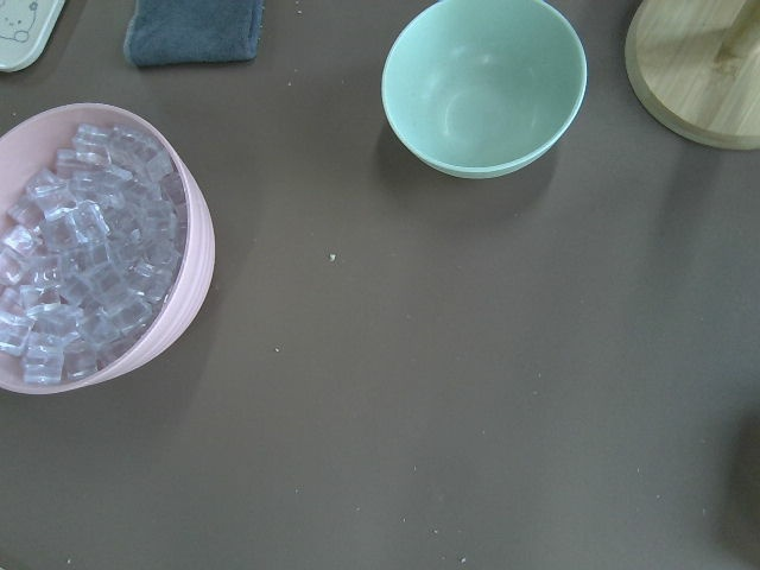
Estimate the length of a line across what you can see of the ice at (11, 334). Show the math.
Physical span ≈ 2.8 cm
Edge pixels: (6, 352), (17, 314)
Span in the image = √((17 − 6)² + (352 − 314)²) = 40 px
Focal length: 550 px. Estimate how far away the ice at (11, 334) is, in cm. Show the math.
Depth = focal length × physical span ÷ span in the image = 550 × 2.8 ÷ 40 = 38.5 cm
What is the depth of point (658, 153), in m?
0.39
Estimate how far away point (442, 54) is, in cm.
40.6
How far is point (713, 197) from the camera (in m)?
0.38
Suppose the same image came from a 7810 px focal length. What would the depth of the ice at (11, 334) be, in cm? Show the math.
Depth = focal length × physical span ÷ span in the image = 7810 × 2.8 ÷ 40 = 546.7 cm
